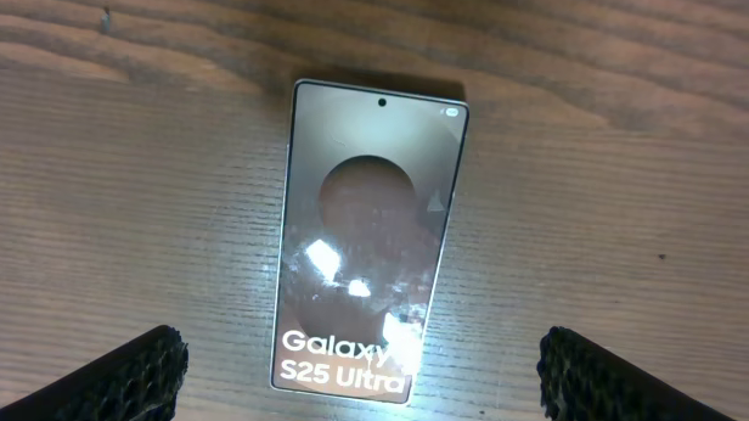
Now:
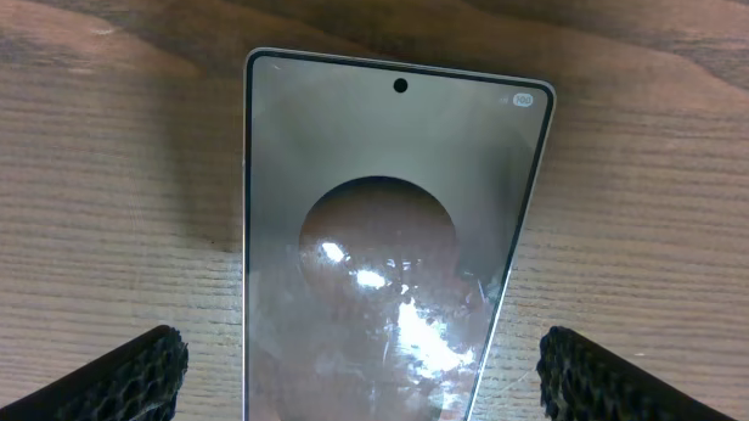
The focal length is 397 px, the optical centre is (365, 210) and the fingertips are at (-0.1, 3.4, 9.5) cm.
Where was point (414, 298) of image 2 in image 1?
[389, 237]
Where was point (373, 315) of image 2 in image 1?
[364, 247]
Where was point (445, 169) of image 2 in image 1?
[409, 152]
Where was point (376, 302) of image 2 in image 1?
[366, 238]
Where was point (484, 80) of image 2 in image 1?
[430, 101]
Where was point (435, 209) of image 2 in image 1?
[403, 176]
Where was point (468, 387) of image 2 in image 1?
[425, 300]
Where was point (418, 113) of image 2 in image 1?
[392, 119]
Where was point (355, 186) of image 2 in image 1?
[355, 160]
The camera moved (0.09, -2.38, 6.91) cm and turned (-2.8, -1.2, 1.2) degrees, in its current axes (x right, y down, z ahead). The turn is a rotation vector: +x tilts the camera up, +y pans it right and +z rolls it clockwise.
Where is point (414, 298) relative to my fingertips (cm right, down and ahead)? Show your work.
In image 1: (389, 237)
Lens distortion: small
With the camera's turn undone = (389, 237) rotated by (2.8, 1.2, -1.2) degrees = (398, 217)
Parallax in y = 217 − 298 = -81 px
Pixels from centre = 217 − 210 = 7 px
Depth = (focal length × move down − pixels from centre × move ahead) / parallax = (397 × (-2.38) − 7 × 6.91) / (-81) = (-944.86 − 48.37) / (-81) = -993.23 / (-81) = 12.3 cm
Right of the camera = (x − centre x) × depth / focal length = (414 − 365) × 12.3 / 397 = 1.5 cm
Down from the camera = (y − centre y) × depth / focal length = (298 − 210) × 12.3 / 397 = 2.7 cm
Offset = (right, down, depth) − fingertips = (1.5, 2.7, 12.3) − (-0.1, 3.4, 9.5) = (1.6, -0.7, 2.8) cm
Between the fingers? no
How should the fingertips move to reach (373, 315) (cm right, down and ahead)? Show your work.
In image 1: (364, 247)
Lens distortion: small
With the camera's turn undone = (364, 247) rotated by (2.8, 1.2, -1.2) degrees = (373, 227)
Parallax in y = 227 − 315 = -88 px
Pixels from centre = 227 − 210 = 17 px
Depth = (focal length × move down − pixels from centre × move ahead) / parallax = (397 × (-2.38) − 17 × 6.91) / (-88) = (-944.86 − 117.47) / (-88) = -1062.33 / (-88) = 12.1 cm
Right of the camera = (x − centre x) × depth / focal length = (373 − 365) × 12.1 / 397 = 0.2 cm
Down from the camera = (y − centre y) × depth / focal length = (315 − 210) × 12.1 / 397 = 3.2 cm
Offset = (right, down, depth) − fingertips = (0.2, 3.2, 12.1) − (-0.1, 3.4, 9.5) = (0.3, -0.2, 2.6) cm
Between the fingers? no
